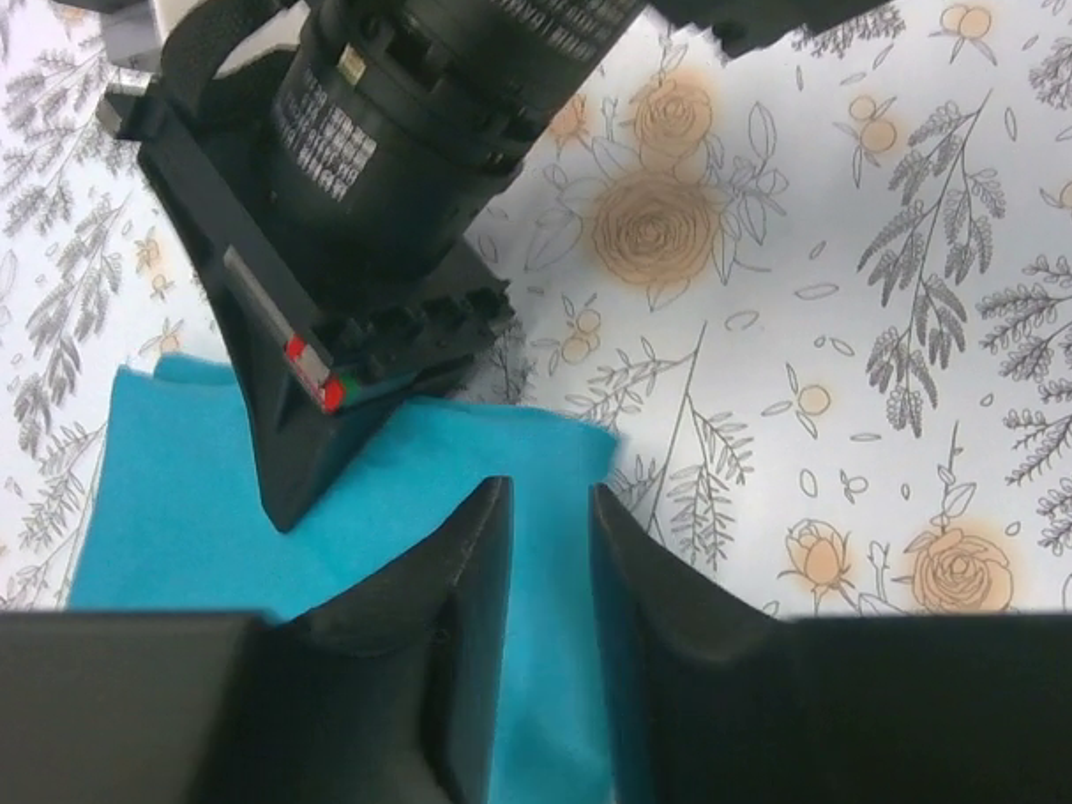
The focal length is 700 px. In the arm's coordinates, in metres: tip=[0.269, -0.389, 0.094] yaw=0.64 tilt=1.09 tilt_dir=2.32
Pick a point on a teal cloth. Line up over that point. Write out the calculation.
Teal cloth: at (182, 538)
Going straight down, the gripper lands at: (595, 513)
Gap right in the image ≈ -0.145 m
Gap up in the image ≈ -0.008 m
Image right, in the arm's axes = (cos(yaw), sin(yaw)) = (cos(0.64), sin(0.64)) = (0.802, 0.597)
Image up, in the arm's axes = (-sin(yaw), cos(yaw)) = (-0.597, 0.802)
Move = gap right × image right + gap up × image up = -0.145 × (0.802, 0.597) + (-0.008) × (-0.597, 0.802) = (-0.112, -0.093) m
New position = tip + move = (0.269, -0.389) + (-0.112, -0.093) = (0.157, -0.482) m
Length of the move = √((-0.112)² + (-0.093)²) = 0.146 m
Lined up already (within 0.02 m)? 0.146 ≥ 0.02, so no
